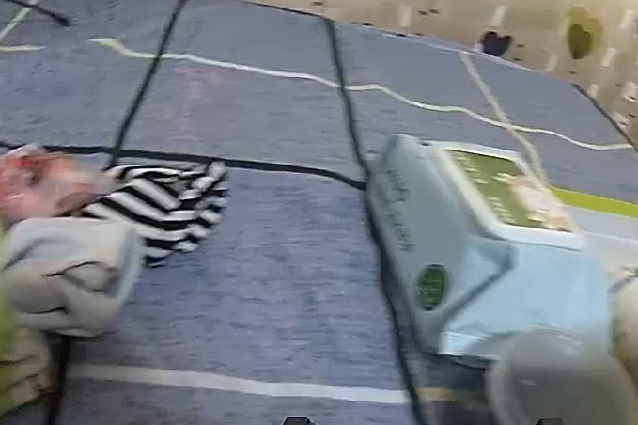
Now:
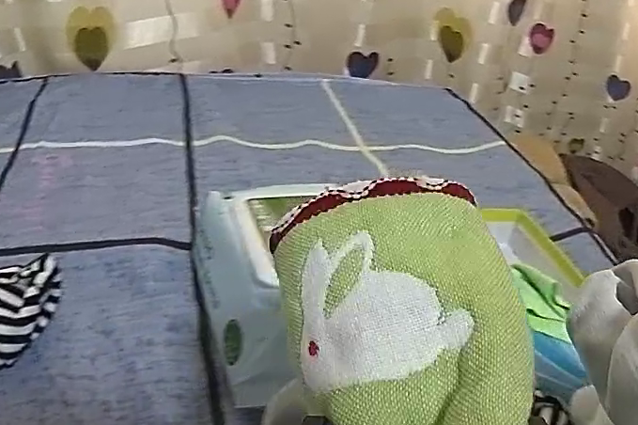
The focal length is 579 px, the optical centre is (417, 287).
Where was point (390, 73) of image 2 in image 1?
[518, 59]
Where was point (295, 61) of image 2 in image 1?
[428, 29]
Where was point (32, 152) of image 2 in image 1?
[176, 63]
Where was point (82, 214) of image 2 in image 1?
[240, 134]
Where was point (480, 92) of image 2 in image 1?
[599, 94]
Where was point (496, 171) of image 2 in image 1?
[626, 172]
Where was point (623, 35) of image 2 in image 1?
out of view
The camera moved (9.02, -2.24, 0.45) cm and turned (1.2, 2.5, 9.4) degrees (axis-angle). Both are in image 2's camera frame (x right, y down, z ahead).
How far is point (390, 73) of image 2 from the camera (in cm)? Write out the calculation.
In image 1: (518, 59)
Lens distortion: too large to triangulate
Estimated depth ~ 76.2 cm
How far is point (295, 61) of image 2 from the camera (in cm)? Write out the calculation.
In image 1: (428, 29)
Lens distortion: too large to triangulate
Estimated depth ~ 72.1 cm
